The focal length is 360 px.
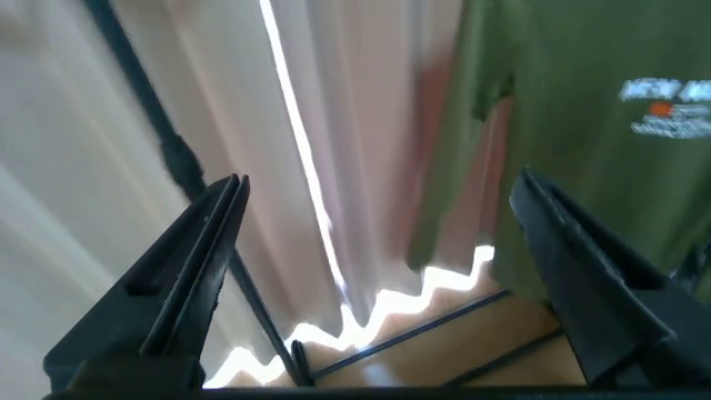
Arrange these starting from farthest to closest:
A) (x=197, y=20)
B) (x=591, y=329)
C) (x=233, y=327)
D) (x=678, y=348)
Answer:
(x=233, y=327) > (x=197, y=20) > (x=591, y=329) > (x=678, y=348)

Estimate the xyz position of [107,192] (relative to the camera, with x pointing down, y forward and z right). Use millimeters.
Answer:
(-8, 537, -360)

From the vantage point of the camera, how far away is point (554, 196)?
0.158 m

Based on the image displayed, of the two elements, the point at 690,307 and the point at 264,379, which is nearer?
the point at 690,307

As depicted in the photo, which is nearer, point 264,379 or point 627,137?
point 627,137

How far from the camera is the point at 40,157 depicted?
1.512ft

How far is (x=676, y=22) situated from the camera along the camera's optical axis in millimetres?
387

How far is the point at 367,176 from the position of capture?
0.742 m

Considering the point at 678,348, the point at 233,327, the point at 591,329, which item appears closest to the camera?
the point at 678,348

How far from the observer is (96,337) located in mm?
104

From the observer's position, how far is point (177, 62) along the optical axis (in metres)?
0.484

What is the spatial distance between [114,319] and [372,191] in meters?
0.675

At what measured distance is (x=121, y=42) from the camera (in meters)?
0.282

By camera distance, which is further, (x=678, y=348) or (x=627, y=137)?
(x=627, y=137)

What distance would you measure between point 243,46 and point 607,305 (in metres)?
0.495

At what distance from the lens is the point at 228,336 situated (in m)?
0.935

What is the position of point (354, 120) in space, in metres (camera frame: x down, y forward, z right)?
(-0.141, 0.656, 0.009)

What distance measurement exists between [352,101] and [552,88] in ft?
1.005

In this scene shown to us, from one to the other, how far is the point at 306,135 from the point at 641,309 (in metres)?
0.540

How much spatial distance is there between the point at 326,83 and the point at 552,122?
1.091 feet

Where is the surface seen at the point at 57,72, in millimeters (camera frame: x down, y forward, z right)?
(-148, 429, -346)

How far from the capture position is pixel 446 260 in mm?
1083

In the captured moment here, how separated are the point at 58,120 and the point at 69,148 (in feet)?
0.129
